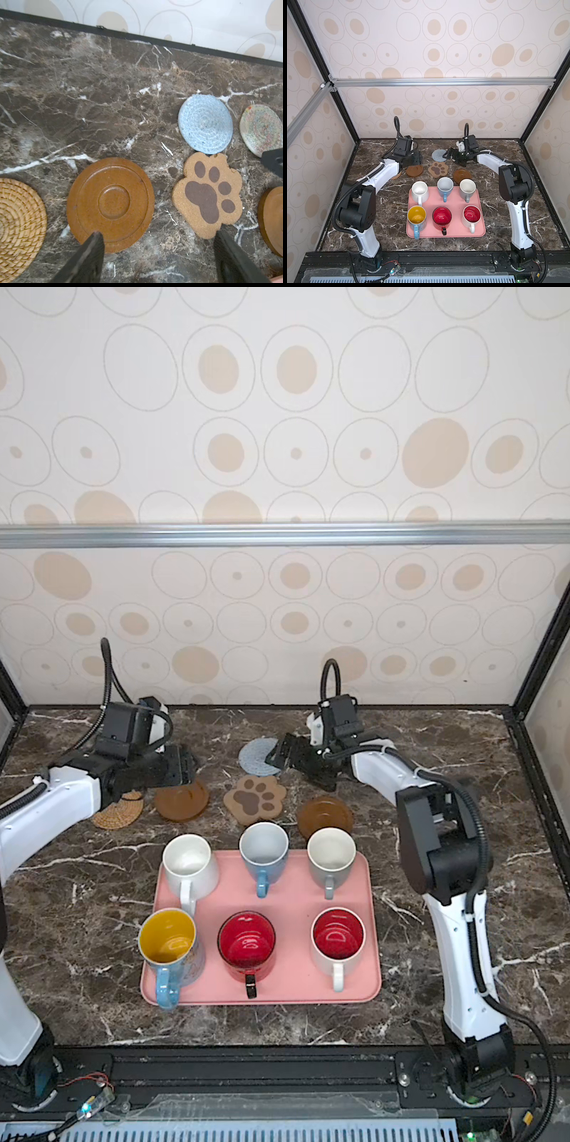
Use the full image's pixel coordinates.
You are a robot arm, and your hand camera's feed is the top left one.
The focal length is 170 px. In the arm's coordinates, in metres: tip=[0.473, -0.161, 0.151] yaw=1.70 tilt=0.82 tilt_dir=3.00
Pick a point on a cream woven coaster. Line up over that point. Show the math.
Cream woven coaster: pixel (262, 133)
Going straight down, the gripper lands at: (129, 223)
Gap right in the picture ≈ 0.252 m
Gap up in the picture ≈ 0.143 m
Picture right, in the arm's axes = (cos(yaw), sin(yaw)) = (cos(1.70), sin(1.70)) = (-0.129, 0.992)
Picture up, in the arm's axes = (-sin(yaw), cos(yaw)) = (-0.992, -0.129)
Move = gap right × picture right + gap up × picture up = 0.252 × (-0.129, 0.992) + 0.143 × (-0.992, -0.129) = (-0.174, 0.232) m
Goal = tip + move = (0.473, -0.161) + (-0.174, 0.232) = (0.299, 0.071) m
Distance to move = √((-0.174)² + 0.232²) = 0.290 m
Lined up already (within 0.02 m)? 0.290 ≥ 0.02, so no
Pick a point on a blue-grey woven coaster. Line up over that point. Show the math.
Blue-grey woven coaster: pixel (205, 123)
Going straight down, the gripper lands at: (129, 223)
Gap right in the picture ≈ 0.125 m
Gap up in the picture ≈ 0.146 m
Picture right, in the arm's axes = (cos(yaw), sin(yaw)) = (cos(1.70), sin(1.70)) = (-0.129, 0.992)
Picture up, in the arm's axes = (-sin(yaw), cos(yaw)) = (-0.992, -0.129)
Move = gap right × picture right + gap up × picture up = 0.125 × (-0.129, 0.992) + 0.146 × (-0.992, -0.129) = (-0.161, 0.105) m
Goal = tip + move = (0.473, -0.161) + (-0.161, 0.105) = (0.312, -0.056) m
Distance to move = √((-0.161)² + 0.105²) = 0.192 m
Lined up already (within 0.02 m)? 0.192 ≥ 0.02, so no
